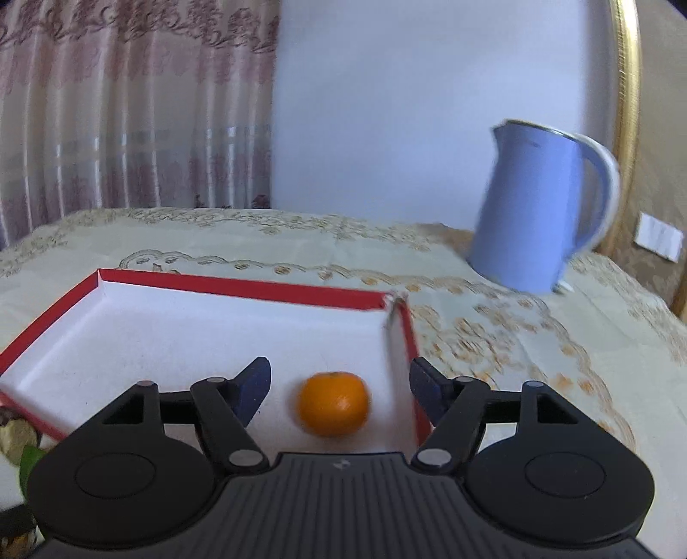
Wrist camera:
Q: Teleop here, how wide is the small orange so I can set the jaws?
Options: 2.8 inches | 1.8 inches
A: 1.8 inches
